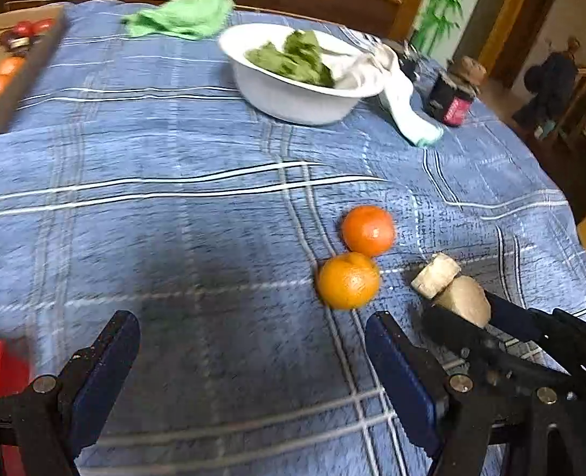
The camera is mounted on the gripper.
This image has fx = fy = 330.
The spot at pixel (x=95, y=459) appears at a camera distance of 3.9 inches.
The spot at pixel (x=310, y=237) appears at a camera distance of 8.0 inches.
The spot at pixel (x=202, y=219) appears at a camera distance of 7.4 inches.
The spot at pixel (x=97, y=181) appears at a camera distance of 7.2 inches.
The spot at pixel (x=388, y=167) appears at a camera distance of 10.5 inches.
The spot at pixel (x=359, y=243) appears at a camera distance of 7.6 inches.
